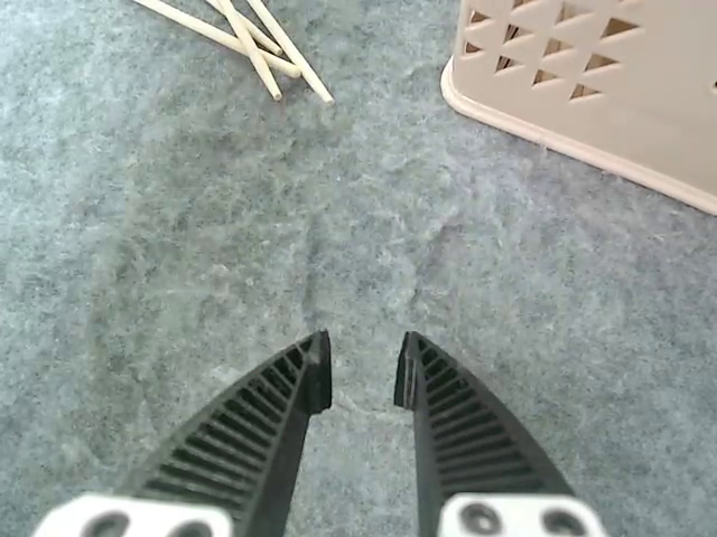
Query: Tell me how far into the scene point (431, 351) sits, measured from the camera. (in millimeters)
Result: 129 mm.
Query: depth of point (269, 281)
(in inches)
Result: 8 in.
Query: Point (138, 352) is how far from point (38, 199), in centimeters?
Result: 9 cm.
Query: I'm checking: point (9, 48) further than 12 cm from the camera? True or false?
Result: True.
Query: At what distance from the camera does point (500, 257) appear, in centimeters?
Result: 21 cm.
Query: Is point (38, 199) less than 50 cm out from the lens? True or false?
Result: True.
